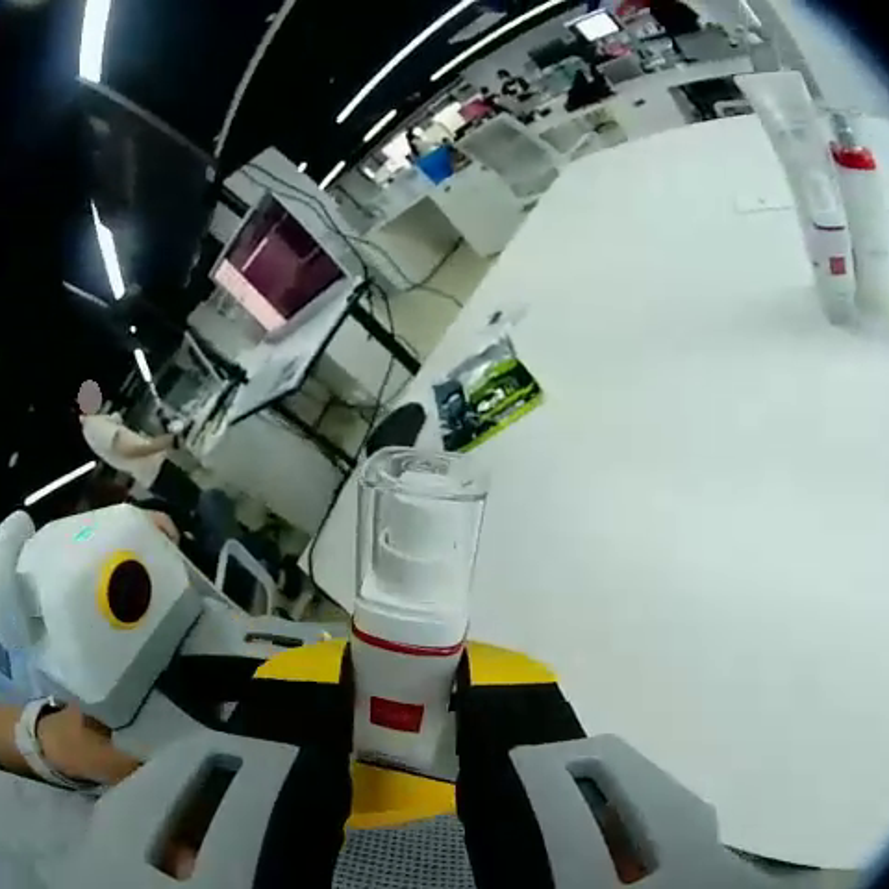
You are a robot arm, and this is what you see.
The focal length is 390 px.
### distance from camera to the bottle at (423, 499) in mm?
79 millimetres or so.

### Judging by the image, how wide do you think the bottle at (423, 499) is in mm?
I'd put it at 26 millimetres.

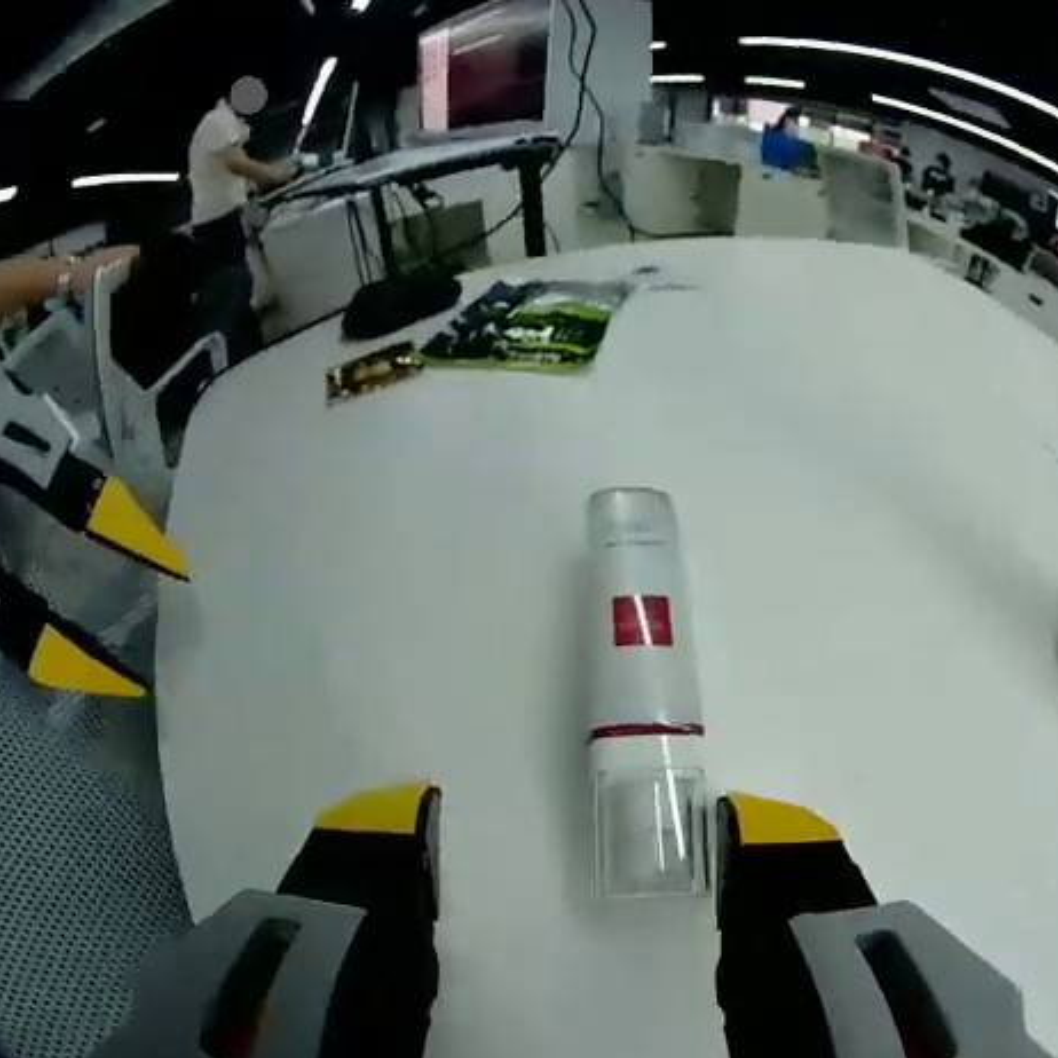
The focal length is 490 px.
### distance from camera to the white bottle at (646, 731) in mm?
105 millimetres or so.

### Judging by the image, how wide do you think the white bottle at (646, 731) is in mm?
I'd put it at 26 millimetres.

